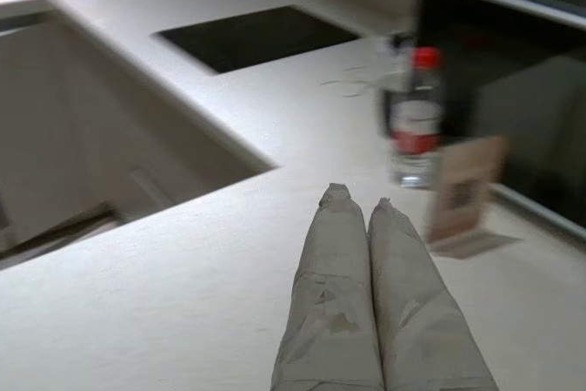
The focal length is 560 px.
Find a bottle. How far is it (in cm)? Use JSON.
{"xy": [416, 105], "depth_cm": 78.7}
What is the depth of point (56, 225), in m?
1.842
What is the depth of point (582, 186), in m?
0.713
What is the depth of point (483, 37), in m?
0.739
